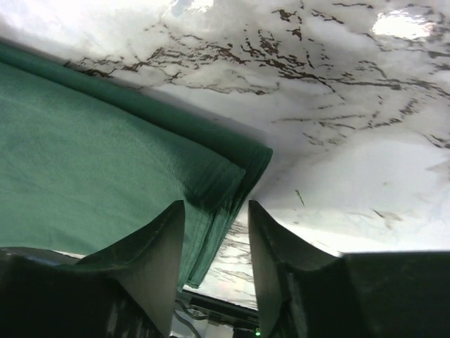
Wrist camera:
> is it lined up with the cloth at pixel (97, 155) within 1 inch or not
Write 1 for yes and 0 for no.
0
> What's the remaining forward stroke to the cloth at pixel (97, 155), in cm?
2.2 centimeters.
